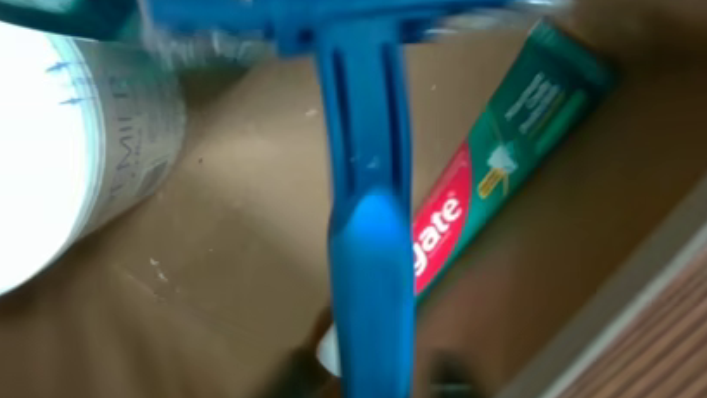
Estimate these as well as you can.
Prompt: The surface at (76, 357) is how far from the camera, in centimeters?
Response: 16.8

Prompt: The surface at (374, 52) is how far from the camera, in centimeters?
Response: 6.4

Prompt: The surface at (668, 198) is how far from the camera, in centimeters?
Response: 12.1

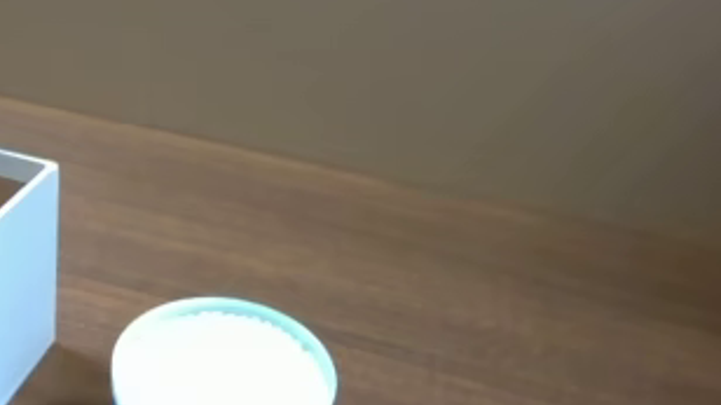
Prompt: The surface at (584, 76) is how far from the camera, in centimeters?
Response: 58.7

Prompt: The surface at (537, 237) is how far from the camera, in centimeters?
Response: 59.3

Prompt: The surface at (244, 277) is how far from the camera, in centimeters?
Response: 46.4

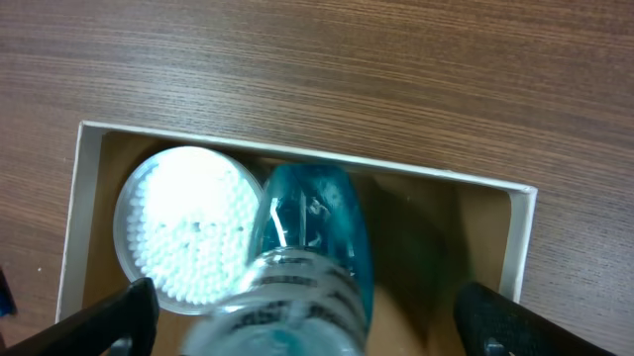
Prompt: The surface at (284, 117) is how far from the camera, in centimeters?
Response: 23.1

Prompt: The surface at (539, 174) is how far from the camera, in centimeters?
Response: 20.7

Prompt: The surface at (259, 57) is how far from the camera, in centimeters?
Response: 23.3

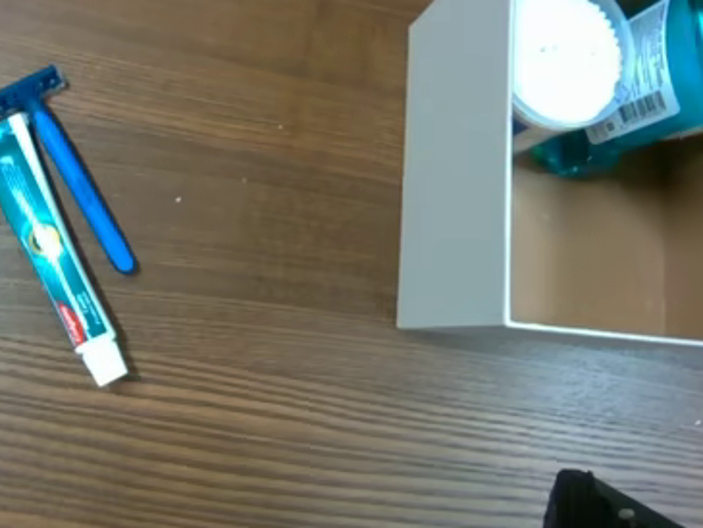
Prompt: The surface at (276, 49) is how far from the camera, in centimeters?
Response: 35.8

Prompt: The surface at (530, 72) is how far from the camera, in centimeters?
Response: 31.7

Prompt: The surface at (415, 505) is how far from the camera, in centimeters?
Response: 35.5

